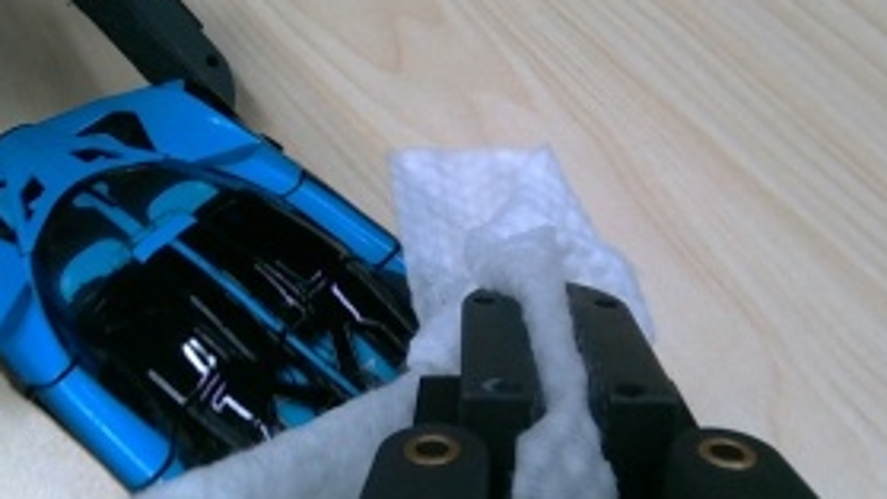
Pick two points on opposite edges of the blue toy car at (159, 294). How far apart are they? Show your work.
Real size ~ 6.3 cm
Edge pixels: (55, 415), (282, 153)
Size in the image = sqrt((282 - 55)**2 + (415 - 153)**2) = 347 px
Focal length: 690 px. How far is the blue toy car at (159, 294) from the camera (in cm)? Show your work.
Depth = focal length * real size / size in the image = 690 * 6.3 / 347 = 12.5 cm
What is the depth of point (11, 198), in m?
0.135
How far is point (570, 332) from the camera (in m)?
0.089
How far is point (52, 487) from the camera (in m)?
0.127
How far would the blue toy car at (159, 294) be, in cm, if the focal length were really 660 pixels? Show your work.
Depth = focal length * real size / size in the image = 660 * 6.3 / 347 = 12.0 cm
